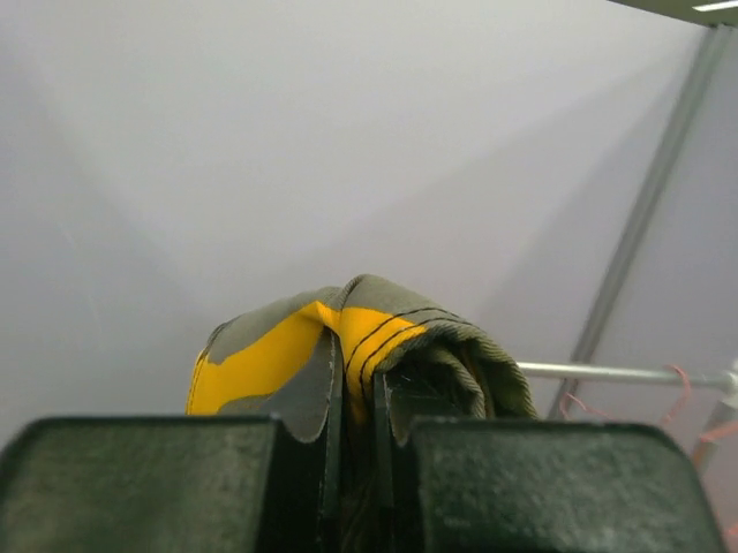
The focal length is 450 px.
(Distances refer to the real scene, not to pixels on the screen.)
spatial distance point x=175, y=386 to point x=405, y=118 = 64.2 cm
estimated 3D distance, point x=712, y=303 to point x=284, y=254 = 73.0 cm
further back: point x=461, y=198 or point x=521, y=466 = point x=461, y=198
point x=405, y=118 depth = 71.6 cm
